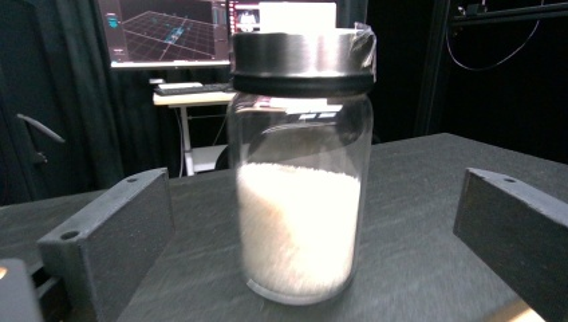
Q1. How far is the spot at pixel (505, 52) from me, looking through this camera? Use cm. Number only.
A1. 107.2

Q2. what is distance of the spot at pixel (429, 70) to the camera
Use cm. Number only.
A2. 127.1

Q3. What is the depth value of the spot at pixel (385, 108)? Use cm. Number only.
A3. 155.4

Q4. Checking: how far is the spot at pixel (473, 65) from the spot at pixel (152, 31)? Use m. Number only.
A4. 1.451

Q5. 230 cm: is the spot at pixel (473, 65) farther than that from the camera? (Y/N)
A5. N.

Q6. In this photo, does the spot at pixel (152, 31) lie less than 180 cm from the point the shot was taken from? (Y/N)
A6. Y.

